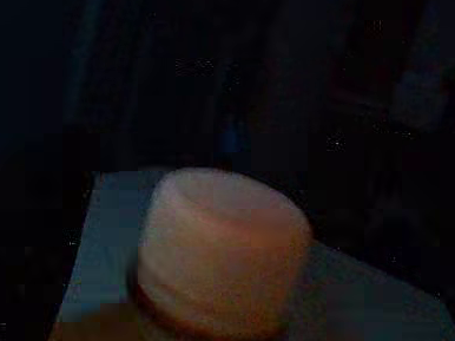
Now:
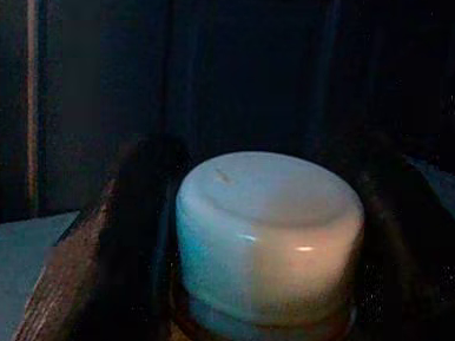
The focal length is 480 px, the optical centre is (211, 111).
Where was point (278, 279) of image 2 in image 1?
moved
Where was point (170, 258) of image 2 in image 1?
on the gripper
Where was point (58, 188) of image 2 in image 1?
out of view
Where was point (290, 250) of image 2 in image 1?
moved
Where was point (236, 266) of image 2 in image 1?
moved
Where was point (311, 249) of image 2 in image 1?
moved
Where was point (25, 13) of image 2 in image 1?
out of view
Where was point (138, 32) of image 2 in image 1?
out of view
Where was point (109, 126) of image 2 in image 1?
out of view
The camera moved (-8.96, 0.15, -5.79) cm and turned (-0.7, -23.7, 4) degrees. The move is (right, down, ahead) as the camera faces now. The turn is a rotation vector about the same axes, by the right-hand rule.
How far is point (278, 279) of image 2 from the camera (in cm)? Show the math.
Match in image 1: it moved, so can't triangulate
Depth ≈ 6.4 cm
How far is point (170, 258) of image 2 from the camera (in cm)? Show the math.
Match in image 1: it moves with the camera, so can't triangulate
Depth ≈ 7.0 cm
